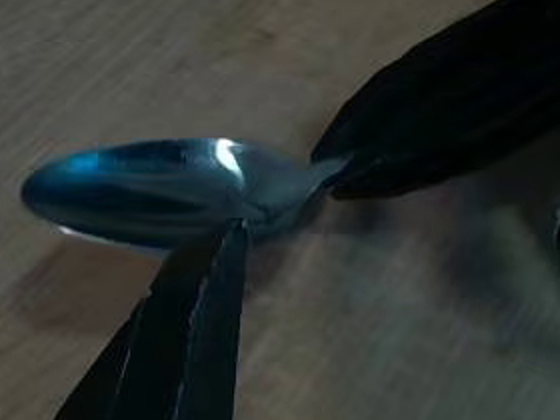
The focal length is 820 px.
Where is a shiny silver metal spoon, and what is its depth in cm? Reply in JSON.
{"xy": [151, 193], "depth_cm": 19.2}
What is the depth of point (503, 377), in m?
0.186
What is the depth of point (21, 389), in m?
0.184
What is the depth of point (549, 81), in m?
0.206
